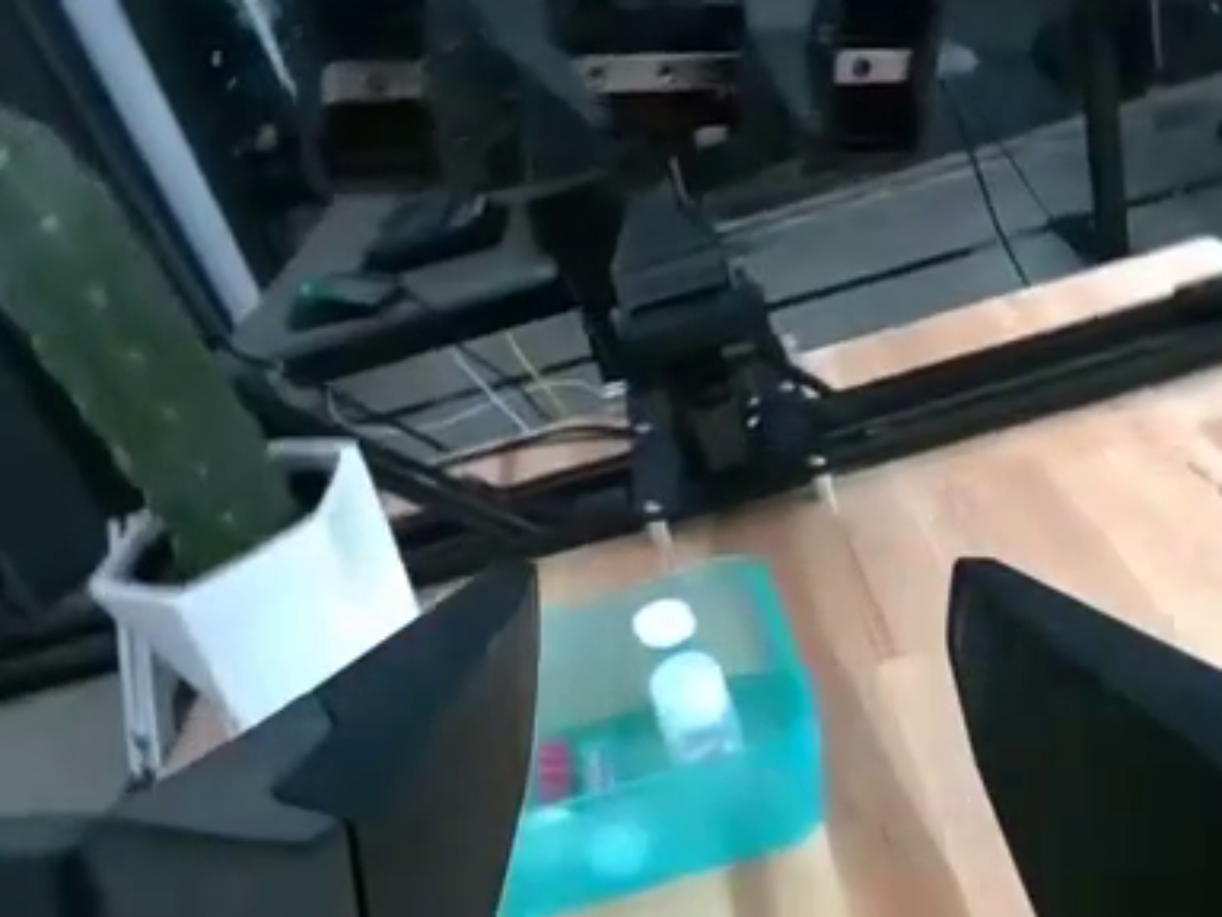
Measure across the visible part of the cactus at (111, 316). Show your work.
Physical size ≈ 6.5 cm
Edge pixels: (42, 362), (167, 280)
Size in the image = √((167 − 42)² + (362 − 280)²) = 149 px
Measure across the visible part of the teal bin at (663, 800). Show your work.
Physical size ≈ 12.9 cm
Edge pixels: (596, 602), (677, 877)
Size in the image = √((677 − 596)² + (877 − 602)²) = 287 px
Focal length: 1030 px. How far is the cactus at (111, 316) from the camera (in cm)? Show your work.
Distance from the camera = focal length × physical size / size in the image = 1030 × 6.5 / 149 = 44.9 cm
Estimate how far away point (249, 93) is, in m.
3.476
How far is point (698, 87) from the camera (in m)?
0.278
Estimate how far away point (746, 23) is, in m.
0.275
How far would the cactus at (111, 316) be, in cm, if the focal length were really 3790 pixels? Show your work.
Distance from the camera = focal length × physical size / size in the image = 3790 × 6.5 / 149 = 165.3 cm
